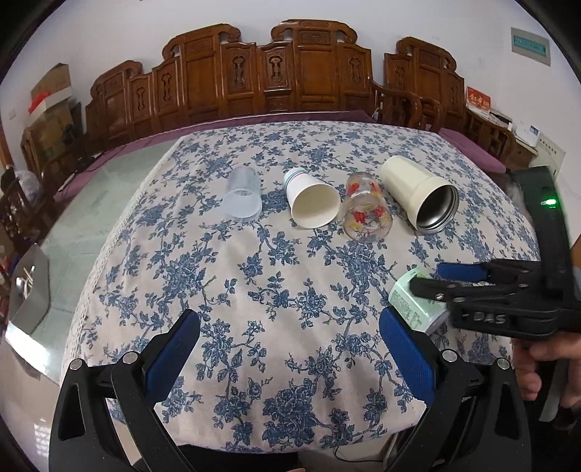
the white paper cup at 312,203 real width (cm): 6.7
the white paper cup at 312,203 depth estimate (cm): 29.4
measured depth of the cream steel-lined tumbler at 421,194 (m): 0.258
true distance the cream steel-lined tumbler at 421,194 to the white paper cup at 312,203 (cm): 15.2
